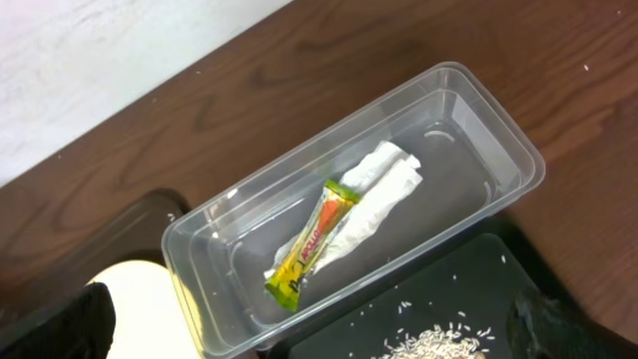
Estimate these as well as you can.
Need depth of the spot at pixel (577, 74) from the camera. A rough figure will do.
About 0.43 metres from the camera.
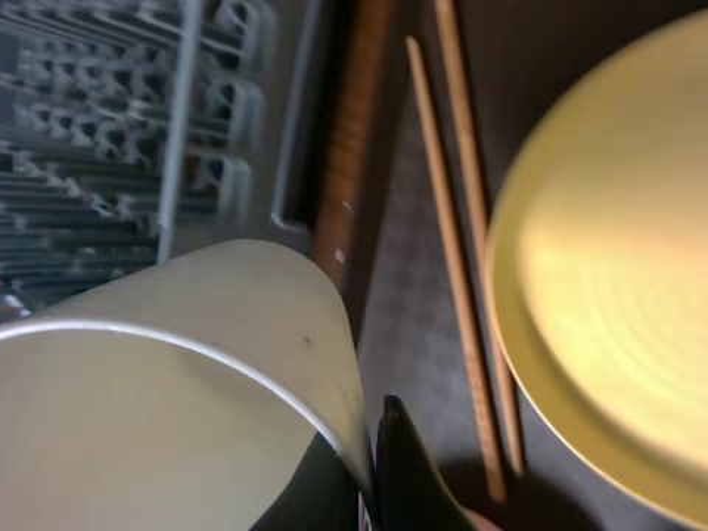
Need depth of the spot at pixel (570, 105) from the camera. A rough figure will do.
About 0.19 metres from the camera.
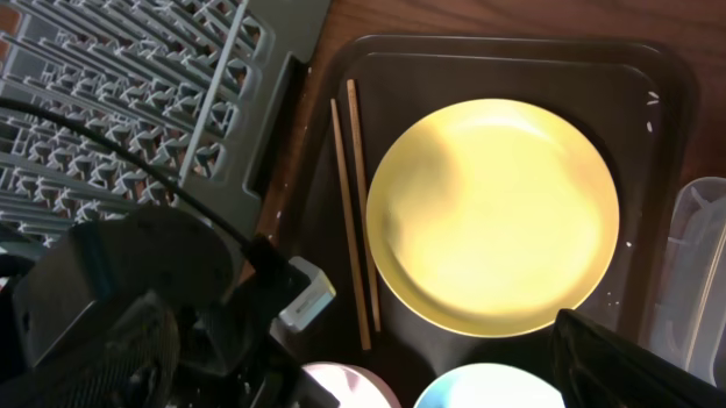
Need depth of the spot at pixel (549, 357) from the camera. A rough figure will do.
About 0.27 metres from the camera.
